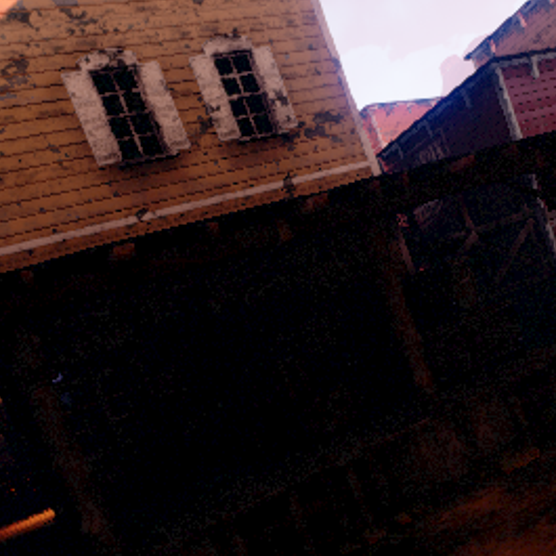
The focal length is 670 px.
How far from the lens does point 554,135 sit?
8788 millimetres

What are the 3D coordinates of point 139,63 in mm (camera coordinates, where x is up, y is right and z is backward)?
(3095, -1988, -11772)

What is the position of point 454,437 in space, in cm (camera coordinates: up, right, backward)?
(-194, 216, -775)

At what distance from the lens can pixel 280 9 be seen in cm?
1304

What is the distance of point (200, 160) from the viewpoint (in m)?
11.8

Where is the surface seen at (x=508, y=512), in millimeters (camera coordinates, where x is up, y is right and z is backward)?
(-2326, 2309, -6129)

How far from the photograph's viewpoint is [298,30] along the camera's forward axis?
13.1 m

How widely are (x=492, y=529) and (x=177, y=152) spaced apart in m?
7.89

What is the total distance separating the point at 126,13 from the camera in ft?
39.4

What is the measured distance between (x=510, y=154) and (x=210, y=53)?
581 cm

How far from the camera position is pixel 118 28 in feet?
38.9

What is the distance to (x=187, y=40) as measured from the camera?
12267 mm

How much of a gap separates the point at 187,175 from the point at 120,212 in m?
1.27

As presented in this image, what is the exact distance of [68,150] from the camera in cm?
1111

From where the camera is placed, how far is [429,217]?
21.0 metres
